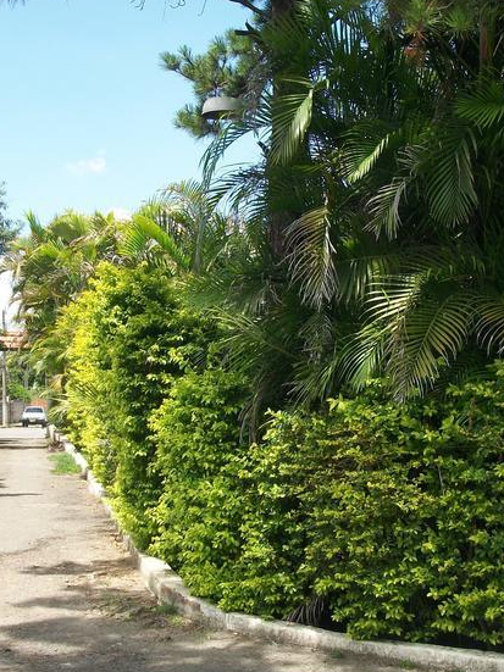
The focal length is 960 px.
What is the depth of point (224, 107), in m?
8.070
